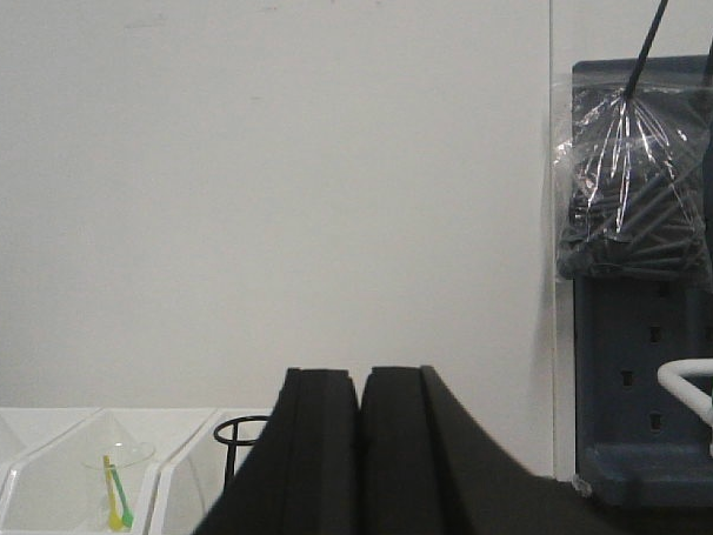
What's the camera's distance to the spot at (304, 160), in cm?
Looks like 79.6 centimeters.
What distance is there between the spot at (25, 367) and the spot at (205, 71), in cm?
My estimate is 50.3 centimeters.
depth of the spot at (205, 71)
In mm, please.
799 millimeters from the camera.
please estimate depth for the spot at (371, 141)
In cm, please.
78.6 centimeters from the camera.
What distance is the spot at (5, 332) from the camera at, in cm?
I'd estimate 85.8 centimeters.
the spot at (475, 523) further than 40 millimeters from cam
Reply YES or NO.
YES.
